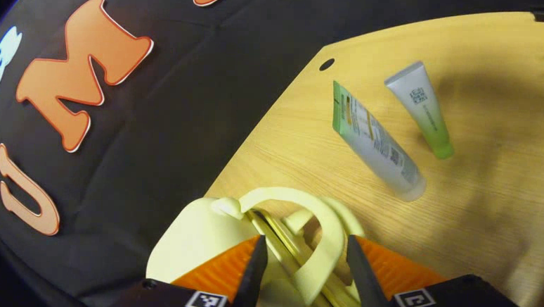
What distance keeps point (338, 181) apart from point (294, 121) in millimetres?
271

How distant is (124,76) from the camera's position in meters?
0.46

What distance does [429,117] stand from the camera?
0.16m

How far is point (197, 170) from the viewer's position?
661mm

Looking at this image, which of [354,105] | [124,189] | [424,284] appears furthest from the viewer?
[124,189]

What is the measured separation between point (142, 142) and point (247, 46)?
1.417 feet

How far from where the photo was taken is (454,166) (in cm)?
18.3

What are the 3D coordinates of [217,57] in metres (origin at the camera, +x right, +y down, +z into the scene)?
(-0.163, -0.302, 0.572)

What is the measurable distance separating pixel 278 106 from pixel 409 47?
42.5 cm

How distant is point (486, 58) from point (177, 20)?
0.70 meters

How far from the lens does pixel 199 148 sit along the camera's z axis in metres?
0.64

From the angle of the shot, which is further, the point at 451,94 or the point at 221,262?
the point at 451,94

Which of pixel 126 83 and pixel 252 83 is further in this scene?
pixel 252 83

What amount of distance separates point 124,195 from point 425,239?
707 millimetres

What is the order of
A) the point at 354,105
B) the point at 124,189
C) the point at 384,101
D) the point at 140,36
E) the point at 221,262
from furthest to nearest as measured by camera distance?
the point at 124,189 → the point at 140,36 → the point at 384,101 → the point at 354,105 → the point at 221,262

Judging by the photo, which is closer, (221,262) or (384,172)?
(221,262)

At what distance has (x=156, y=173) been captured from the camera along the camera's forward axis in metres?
0.59

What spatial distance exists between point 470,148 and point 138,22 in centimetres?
74.3

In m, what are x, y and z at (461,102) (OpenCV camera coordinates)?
(0.247, -0.074, 0.211)

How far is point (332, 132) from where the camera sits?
0.40 metres

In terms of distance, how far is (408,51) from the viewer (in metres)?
0.35

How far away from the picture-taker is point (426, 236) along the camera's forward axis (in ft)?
0.55

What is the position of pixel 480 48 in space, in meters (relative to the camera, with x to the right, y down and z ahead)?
(0.334, -0.194, 0.207)
